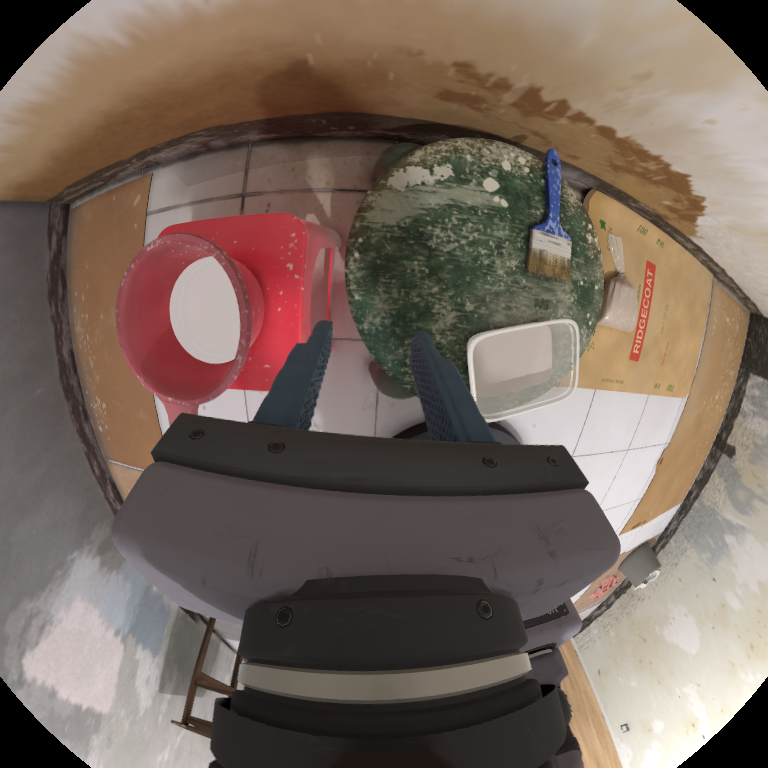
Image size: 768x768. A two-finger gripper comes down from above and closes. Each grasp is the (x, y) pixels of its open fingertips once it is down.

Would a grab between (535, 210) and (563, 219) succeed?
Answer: Yes

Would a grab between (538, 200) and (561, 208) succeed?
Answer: Yes

